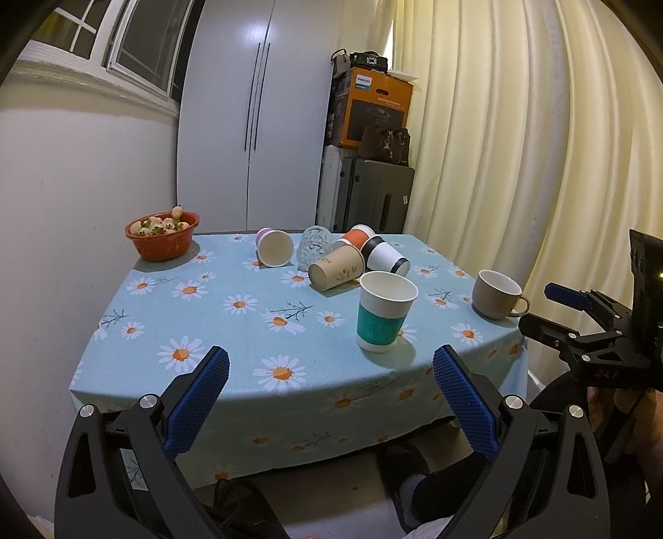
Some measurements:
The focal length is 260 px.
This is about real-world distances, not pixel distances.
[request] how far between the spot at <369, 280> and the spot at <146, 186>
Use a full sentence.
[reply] As the crow flies, the spot at <369, 280> to the spot at <146, 186> is 126.2 centimetres.
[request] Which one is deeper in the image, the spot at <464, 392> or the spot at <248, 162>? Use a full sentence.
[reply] Given the spot at <248, 162> and the spot at <464, 392>, the farther one from the lens is the spot at <248, 162>.
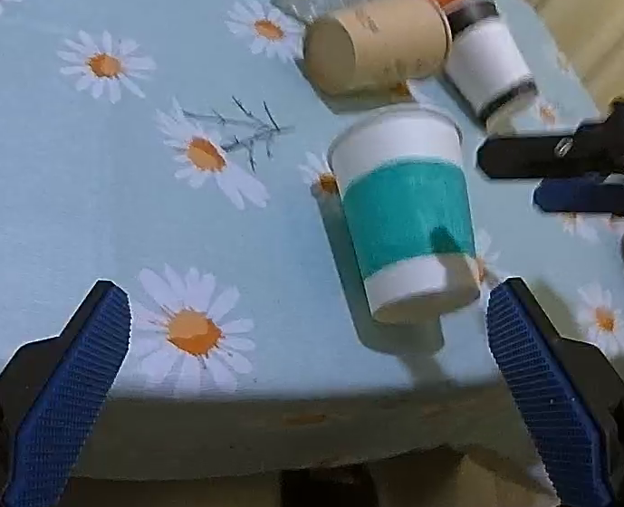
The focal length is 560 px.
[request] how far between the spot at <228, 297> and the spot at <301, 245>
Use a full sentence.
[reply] As the crow flies, the spot at <228, 297> to the spot at <301, 245> is 5.3 centimetres.
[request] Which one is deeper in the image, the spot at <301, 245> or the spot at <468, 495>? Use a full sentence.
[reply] Given the spot at <468, 495> and the spot at <301, 245>, the farther one from the lens is the spot at <468, 495>.
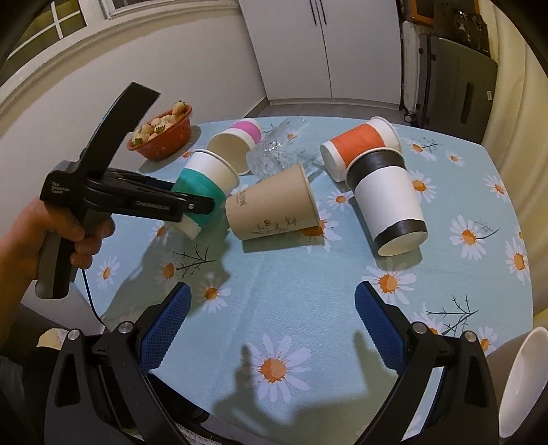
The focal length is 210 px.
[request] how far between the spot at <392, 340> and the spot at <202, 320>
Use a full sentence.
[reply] As the crow flies, the spot at <392, 340> to the spot at <202, 320> is 18.7 centimetres.
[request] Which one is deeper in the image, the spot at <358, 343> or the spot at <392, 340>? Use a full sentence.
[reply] Given the spot at <392, 340> and the spot at <358, 343>, the farther one from the lens is the spot at <358, 343>.
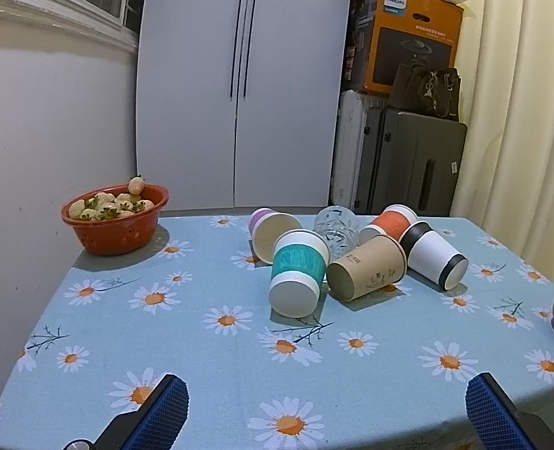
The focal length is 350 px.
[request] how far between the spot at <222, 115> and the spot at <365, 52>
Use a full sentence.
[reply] As the crow flies, the spot at <222, 115> to the spot at <365, 52> is 73.9 centimetres.
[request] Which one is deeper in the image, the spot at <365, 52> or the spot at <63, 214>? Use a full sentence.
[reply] Given the spot at <63, 214> and the spot at <365, 52>, the farther one from the lens is the spot at <365, 52>.
